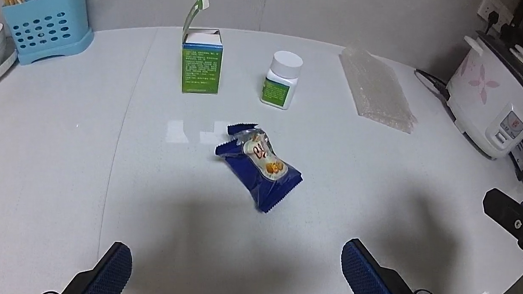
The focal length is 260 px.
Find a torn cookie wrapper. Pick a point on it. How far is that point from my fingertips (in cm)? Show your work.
Where the fingertips would meet: pixel (234, 242), depth ~ 13.1 cm
Torn cookie wrapper: pixel (262, 172), depth ~ 24.0 cm
Ahead = object depth - fingertip depth = 24.0 - 13.1 = 10.9 cm
Right of the fingertips ~ 2.5 cm
Down from the fingertips ~ -3.7 cm
Straight-line distance = sqrt(ahead**2 + right**2 + down**2) = sqrt(10.9**2 + 2.5**2 + (-3.7)**2) = 11.8 cm
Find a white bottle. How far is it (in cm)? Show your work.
Location: (281, 80)
Edges: (266, 74), (296, 84)
Size in the image = sqrt((296 - 266)**2 + (84 - 74)**2) = 32 px
Physical size ~ 3.8 cm
Depth = focal length * physical size / size in the image = 260 * 3.8 / 32 = 30.9 cm
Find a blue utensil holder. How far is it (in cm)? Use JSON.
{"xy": [49, 24], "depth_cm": 29.7}
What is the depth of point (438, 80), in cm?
49.8
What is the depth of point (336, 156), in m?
0.300
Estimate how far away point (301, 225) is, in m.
0.246
